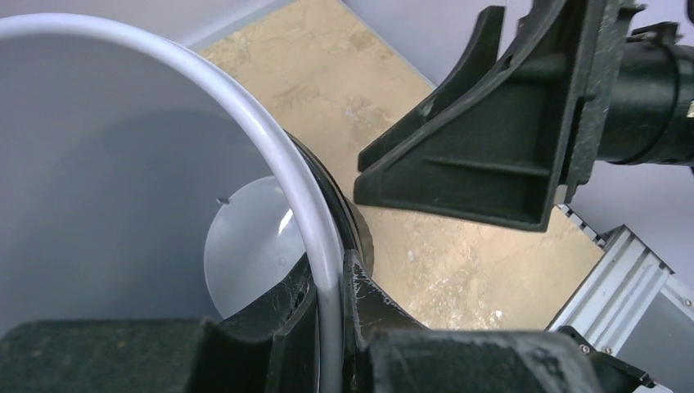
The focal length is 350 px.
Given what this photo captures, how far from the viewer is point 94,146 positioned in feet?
0.622

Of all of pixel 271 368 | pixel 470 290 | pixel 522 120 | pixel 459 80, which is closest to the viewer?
pixel 271 368

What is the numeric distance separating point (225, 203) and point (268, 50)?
474 millimetres

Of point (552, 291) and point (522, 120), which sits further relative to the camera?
point (552, 291)

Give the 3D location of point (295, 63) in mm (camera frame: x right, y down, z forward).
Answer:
(-100, -241, 619)

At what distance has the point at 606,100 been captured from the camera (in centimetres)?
13.5

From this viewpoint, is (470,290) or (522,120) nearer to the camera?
(522,120)

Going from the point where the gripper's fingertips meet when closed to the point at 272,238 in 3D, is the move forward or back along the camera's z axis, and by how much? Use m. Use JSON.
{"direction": "forward", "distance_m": 0.079}

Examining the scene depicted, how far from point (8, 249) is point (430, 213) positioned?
0.218 m

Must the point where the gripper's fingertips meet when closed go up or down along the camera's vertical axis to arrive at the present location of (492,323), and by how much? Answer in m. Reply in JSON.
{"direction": "down", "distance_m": 0.152}

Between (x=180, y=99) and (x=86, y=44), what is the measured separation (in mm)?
42

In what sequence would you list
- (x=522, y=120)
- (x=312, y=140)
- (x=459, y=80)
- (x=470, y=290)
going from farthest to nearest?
(x=312, y=140) → (x=470, y=290) → (x=459, y=80) → (x=522, y=120)

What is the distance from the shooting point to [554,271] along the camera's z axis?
1.768ft

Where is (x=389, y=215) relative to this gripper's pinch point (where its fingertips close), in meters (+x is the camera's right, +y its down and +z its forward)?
(0.064, 0.000, 0.390)

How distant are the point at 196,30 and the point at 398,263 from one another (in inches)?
20.60

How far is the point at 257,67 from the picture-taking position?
1.992 ft

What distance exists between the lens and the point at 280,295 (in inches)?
3.63

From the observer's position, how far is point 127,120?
0.600ft

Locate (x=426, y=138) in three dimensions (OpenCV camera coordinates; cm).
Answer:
(3.2, -2.6, 15.1)

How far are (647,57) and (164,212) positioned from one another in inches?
10.66

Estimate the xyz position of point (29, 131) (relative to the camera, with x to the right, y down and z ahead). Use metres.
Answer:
(-0.157, -0.033, 0.169)

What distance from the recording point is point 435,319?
492 millimetres

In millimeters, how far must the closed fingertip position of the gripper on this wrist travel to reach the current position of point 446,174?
60

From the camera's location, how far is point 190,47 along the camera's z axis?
60.9cm

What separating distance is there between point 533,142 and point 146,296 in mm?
237

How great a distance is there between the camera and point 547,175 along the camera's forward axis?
0.449 feet

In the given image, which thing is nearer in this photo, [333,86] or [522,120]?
[522,120]
